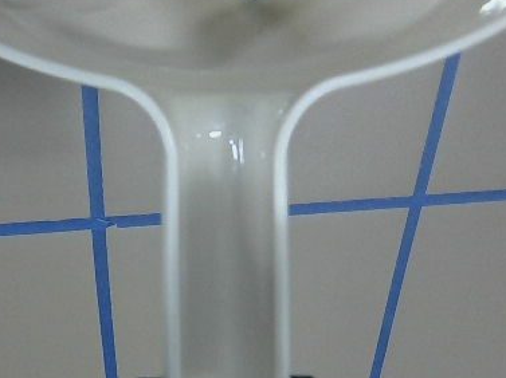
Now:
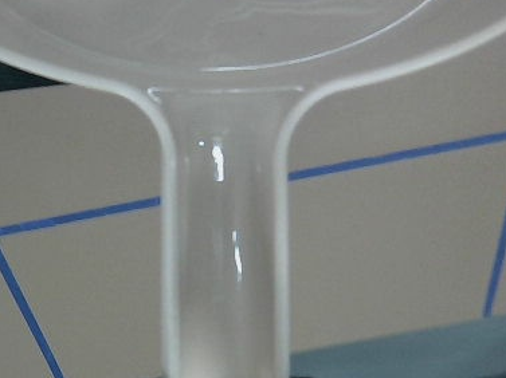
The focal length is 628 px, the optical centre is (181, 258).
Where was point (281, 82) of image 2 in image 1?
moved
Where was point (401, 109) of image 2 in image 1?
hidden
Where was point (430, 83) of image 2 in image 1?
[305, 123]
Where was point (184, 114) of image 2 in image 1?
moved
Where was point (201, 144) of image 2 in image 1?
moved
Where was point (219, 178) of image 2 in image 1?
moved
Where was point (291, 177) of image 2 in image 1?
[142, 219]
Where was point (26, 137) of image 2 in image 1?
out of view
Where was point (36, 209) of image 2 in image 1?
out of view
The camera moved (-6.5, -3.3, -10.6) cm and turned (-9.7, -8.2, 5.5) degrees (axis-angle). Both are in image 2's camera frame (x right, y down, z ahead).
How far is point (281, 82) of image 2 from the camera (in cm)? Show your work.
Same point in image 1: it moved, so can't triangulate
Estimated depth ≈ 15.6 cm
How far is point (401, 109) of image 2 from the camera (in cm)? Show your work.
Same point in image 1: hidden, so can't triangulate
Estimated depth ≈ 50.5 cm
